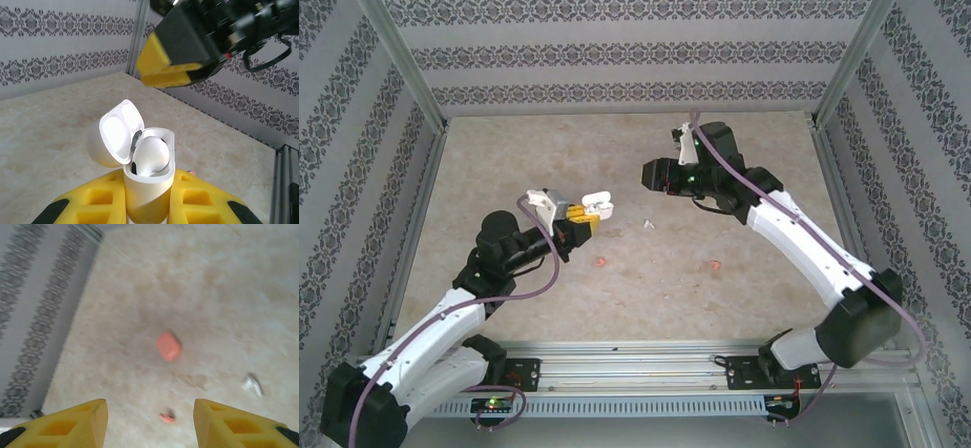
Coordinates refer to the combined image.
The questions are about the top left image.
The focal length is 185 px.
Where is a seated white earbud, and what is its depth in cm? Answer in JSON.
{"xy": [150, 157], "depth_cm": 7.4}
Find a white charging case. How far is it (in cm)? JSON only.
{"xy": [148, 186], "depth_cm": 6.8}
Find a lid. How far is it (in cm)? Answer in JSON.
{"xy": [116, 135], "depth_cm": 8.0}
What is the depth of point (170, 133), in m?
0.11
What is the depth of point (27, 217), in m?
0.29
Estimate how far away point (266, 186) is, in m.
0.46
